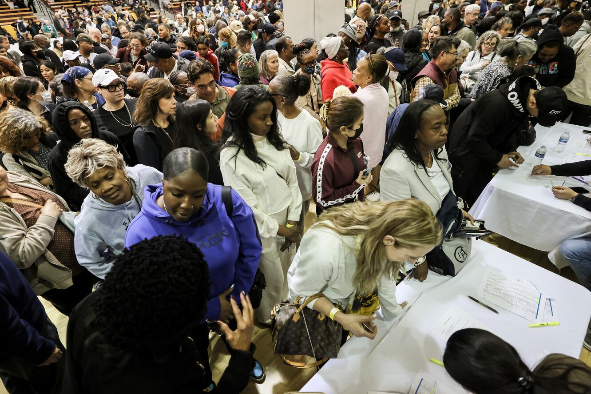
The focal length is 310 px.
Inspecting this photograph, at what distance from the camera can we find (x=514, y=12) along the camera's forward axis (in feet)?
17.5

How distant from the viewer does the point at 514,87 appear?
2587 mm

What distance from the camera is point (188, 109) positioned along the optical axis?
84.6 inches

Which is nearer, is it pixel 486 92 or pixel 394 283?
pixel 394 283

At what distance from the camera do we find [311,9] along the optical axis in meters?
6.39

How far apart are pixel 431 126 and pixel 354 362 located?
56.3 inches

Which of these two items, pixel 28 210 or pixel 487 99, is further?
pixel 487 99

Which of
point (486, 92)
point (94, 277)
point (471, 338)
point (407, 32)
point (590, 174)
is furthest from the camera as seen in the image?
point (407, 32)

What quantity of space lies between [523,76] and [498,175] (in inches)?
33.4

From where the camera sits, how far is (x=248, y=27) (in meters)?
7.70

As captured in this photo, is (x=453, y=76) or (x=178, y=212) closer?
(x=178, y=212)

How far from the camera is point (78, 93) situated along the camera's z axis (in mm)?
3158

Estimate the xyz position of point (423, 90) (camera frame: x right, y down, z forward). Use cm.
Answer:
(126, -105, 301)

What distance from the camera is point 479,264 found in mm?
1949

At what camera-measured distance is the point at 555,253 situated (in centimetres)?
254

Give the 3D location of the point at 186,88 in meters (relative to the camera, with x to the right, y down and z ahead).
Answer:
(-1.16, -1.15, 3.20)

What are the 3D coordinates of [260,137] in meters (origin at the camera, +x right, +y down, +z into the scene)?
(-0.24, -0.41, 2.09)

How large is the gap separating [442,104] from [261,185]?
2.43 m

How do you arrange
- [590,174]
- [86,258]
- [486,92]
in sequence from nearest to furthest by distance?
[86,258] < [590,174] < [486,92]

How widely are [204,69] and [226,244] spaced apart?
187 cm

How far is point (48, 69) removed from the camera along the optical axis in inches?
167

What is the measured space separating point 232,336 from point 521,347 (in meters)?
1.38

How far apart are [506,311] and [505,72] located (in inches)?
104
